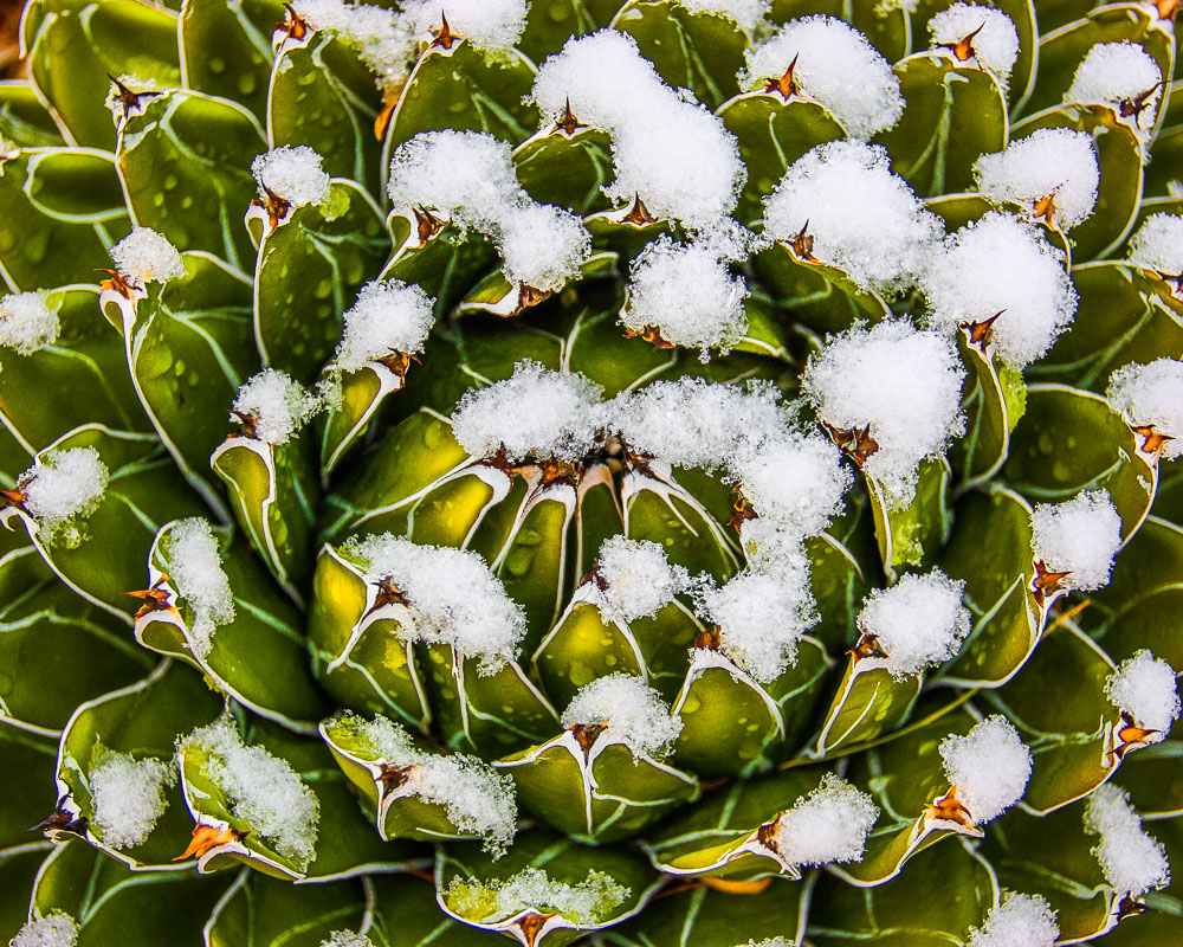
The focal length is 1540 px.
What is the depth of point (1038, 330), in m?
0.37
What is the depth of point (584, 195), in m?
0.39
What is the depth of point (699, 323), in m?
0.36
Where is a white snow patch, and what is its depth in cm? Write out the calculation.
Position in the image: (447, 597)
Edge pixels: (350, 540), (518, 646)
Size in the image = sqrt((518 - 350)^2 + (646 - 540)^2) = 199 px
Physical size ≈ 4.6 cm
Distance from the camera = focal length * physical size / size in the image = 1540 * 4.6 / 199 = 35.6 cm
